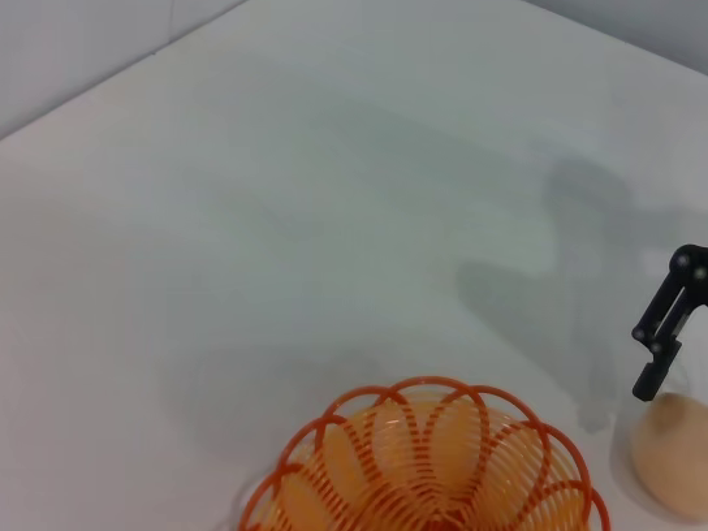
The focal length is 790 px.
- the spot at (x=72, y=138) depth value (cm): 49
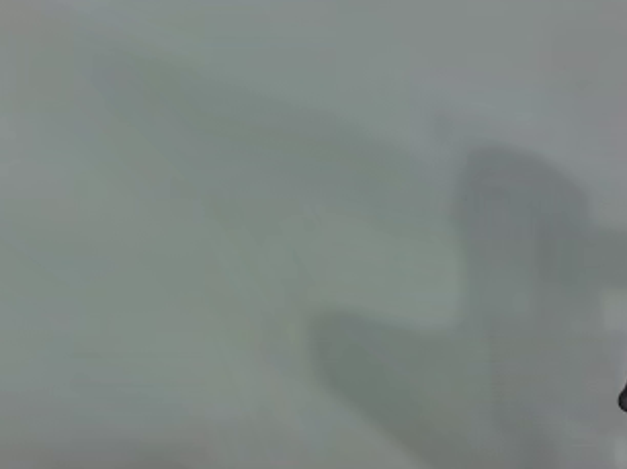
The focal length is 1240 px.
- the spot at (x=181, y=72) depth value (cm): 60
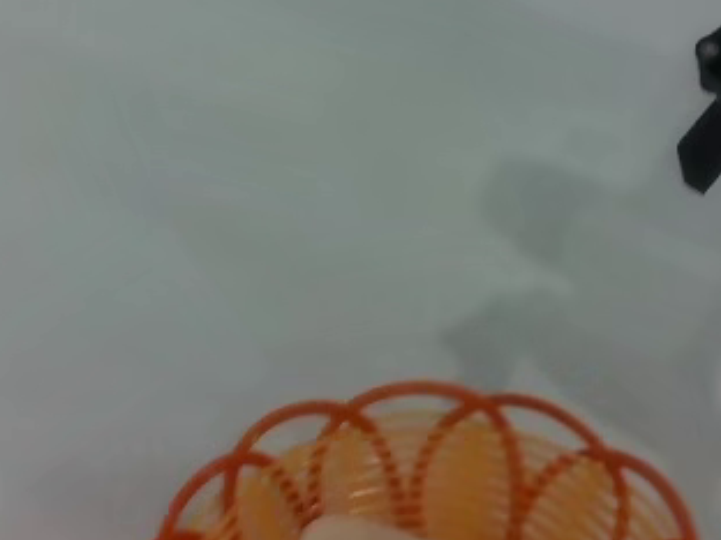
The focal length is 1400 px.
- the spot at (x=588, y=416) depth value (cm): 45
